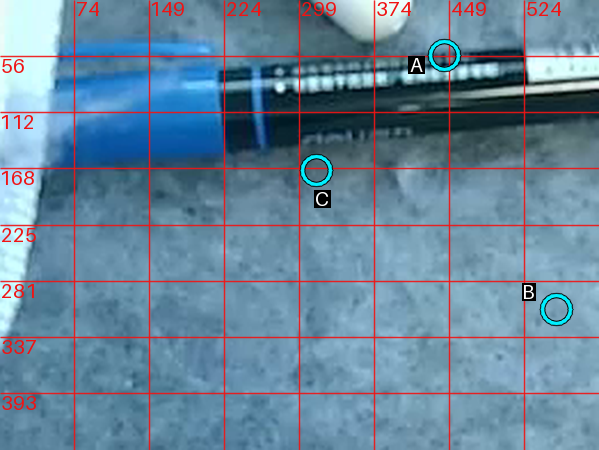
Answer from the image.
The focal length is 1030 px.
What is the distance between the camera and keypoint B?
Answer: Its depth is about 13.9 cm.
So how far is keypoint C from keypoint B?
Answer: Roughly 3.8 cm in a straight line.
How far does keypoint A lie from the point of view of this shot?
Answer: Looks like 14.3 cm.
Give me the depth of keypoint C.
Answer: Its depth is about 14.5 cm.
